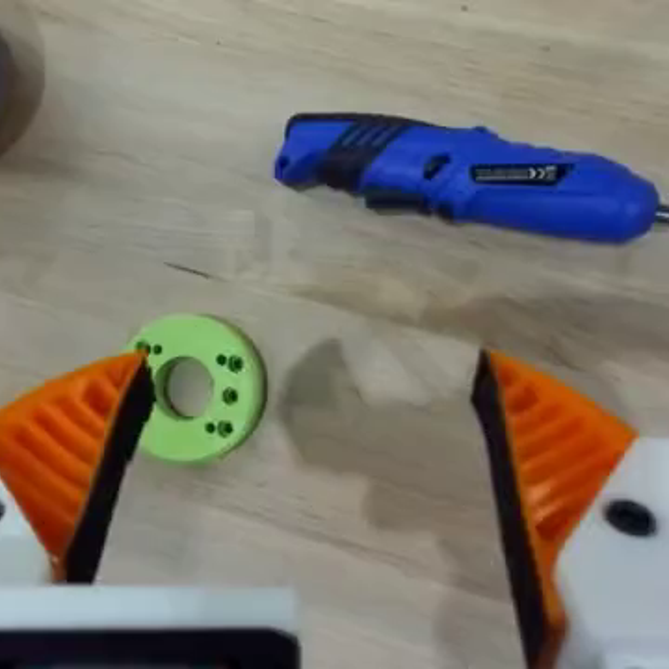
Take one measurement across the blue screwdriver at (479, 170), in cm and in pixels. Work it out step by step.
Physical size: about 4.8 cm
Edge pixels: (471, 222), (486, 128)
Size in pixels = sqrt((486 - 471)^2 + (222 - 128)^2) = 95 px
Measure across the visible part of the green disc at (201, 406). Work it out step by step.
Physical size: about 8.6 cm
Edge pixels: (191, 314), (208, 460)
Size in pixels = sqrt((208 - 191)^2 + (460 - 314)^2) = 147 px
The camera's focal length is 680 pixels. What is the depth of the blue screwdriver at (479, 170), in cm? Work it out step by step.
Depth = focal length * physical size / size in pixels = 680 * 4.8 / 95 = 34.4 cm
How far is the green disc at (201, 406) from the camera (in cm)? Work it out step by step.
Depth = focal length * physical size / size in pixels = 680 * 8.6 / 147 = 39.8 cm
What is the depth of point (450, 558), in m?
0.390
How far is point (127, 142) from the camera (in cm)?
44.0
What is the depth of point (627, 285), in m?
0.382
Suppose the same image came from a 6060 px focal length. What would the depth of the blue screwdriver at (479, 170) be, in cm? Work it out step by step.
Depth = focal length * physical size / size in pixels = 6060 * 4.8 / 95 = 306.2 cm
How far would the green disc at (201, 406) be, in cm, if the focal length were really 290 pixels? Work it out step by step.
Depth = focal length * physical size / size in pixels = 290 * 8.6 / 147 = 17.0 cm
